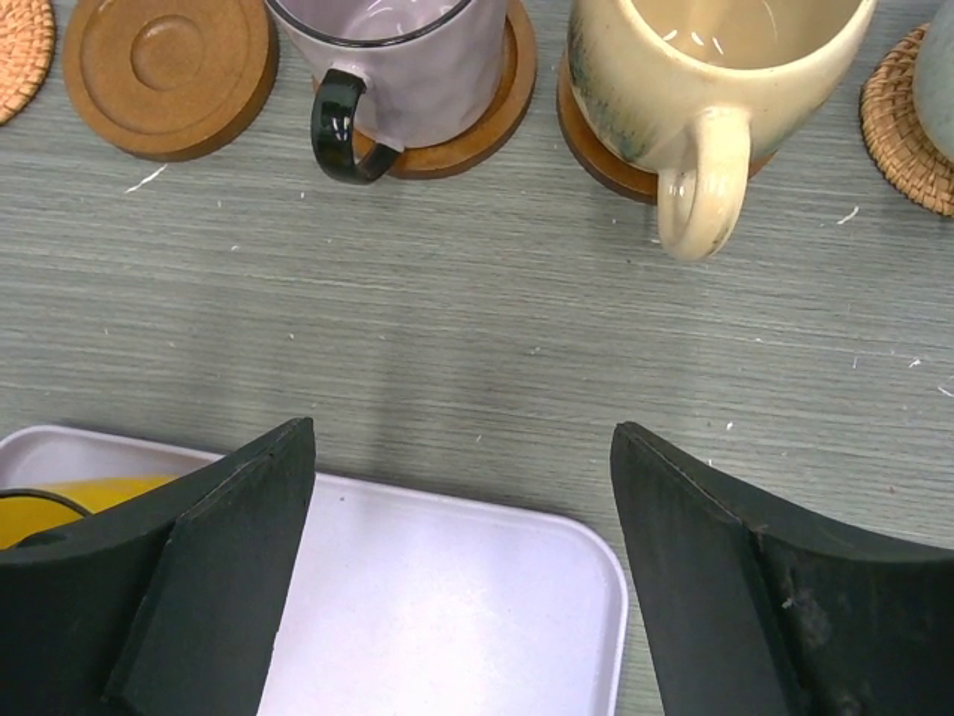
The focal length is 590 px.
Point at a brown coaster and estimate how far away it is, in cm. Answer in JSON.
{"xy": [170, 78], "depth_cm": 29.4}
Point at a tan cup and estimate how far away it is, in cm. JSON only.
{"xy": [690, 88], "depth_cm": 18.7}
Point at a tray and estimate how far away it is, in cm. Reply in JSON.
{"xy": [436, 604], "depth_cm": 26.3}
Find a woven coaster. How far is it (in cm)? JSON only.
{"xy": [902, 149], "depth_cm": 26.1}
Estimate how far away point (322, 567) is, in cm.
26.9
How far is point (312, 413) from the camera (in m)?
0.278
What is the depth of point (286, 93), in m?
0.295
